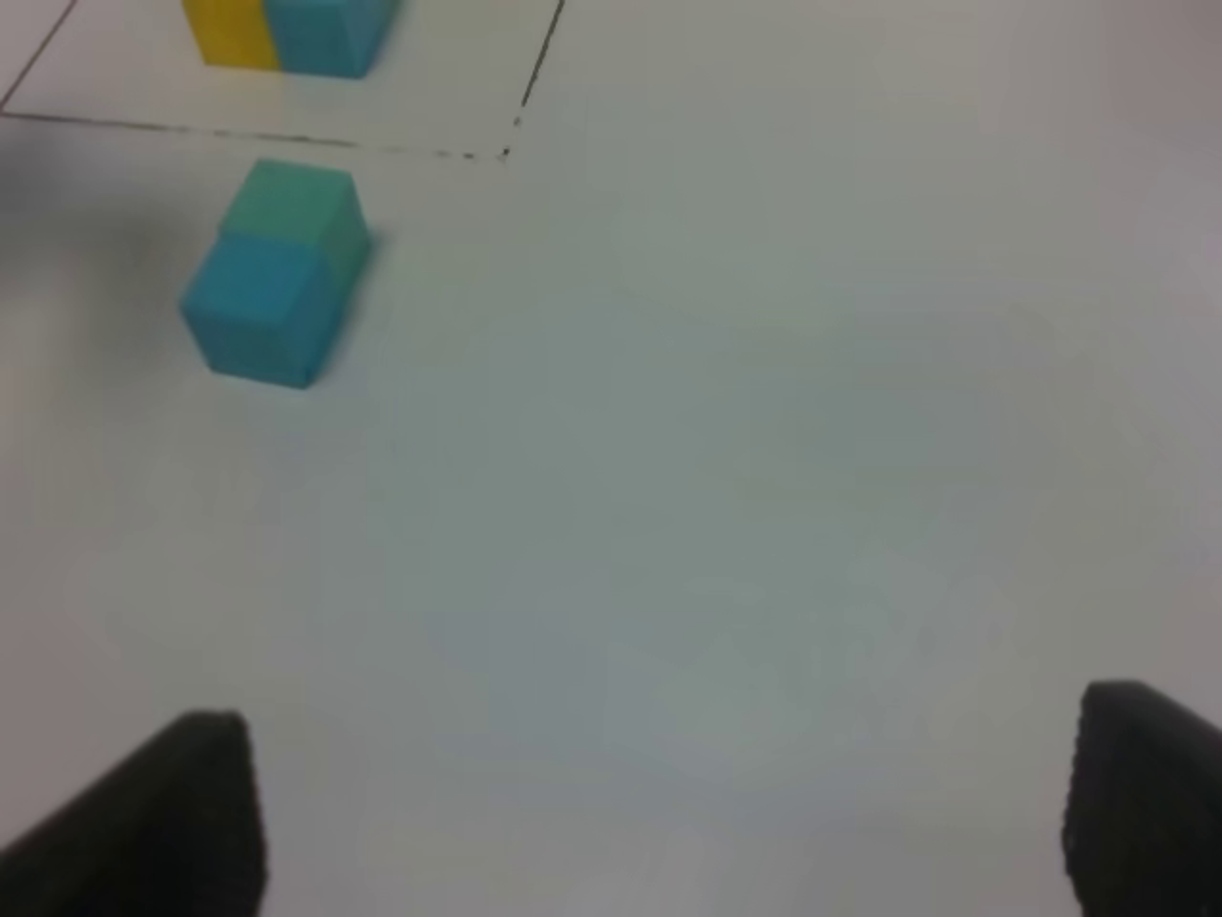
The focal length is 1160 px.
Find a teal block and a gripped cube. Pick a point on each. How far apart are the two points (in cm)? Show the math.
Teal block: pixel (308, 205), depth ≈ 43.2 cm
Gripped cube: pixel (264, 304), depth ≈ 40.8 cm
Difference in the image plane ≈ 4.1 cm
Depth difference = 43.2 - 40.8 = 2.4 cm
Straight-line distance = √(difference in the image plane² + depth difference²) = √(4.1² + 2.4²) = 4.8 cm
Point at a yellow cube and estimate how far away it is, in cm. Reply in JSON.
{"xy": [231, 29], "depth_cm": 51.9}
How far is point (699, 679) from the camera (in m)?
0.359
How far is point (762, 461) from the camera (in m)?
0.405
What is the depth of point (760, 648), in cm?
36.4
